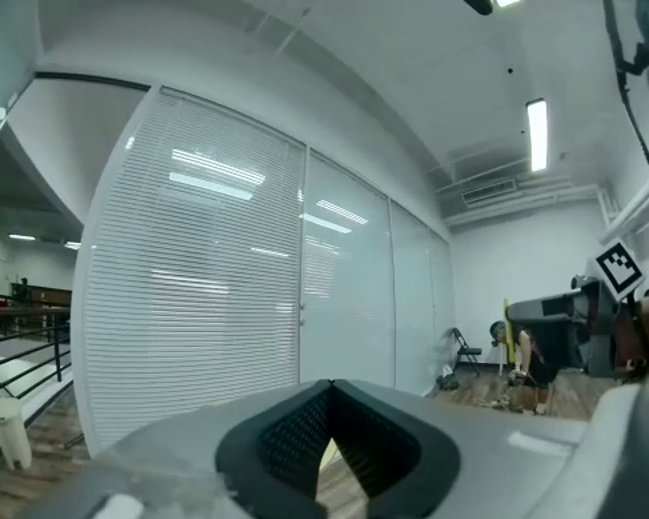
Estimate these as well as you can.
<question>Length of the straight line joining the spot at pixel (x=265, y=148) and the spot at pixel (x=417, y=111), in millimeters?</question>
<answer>Just about 2045 millimeters.</answer>
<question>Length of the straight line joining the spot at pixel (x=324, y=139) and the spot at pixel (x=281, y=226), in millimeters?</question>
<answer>Just about 994 millimeters.</answer>
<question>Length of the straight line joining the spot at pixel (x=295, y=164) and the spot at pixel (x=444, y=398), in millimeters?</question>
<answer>Just about 3359 millimeters.</answer>
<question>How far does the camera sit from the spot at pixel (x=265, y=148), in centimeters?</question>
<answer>131.4 centimeters or so.</answer>
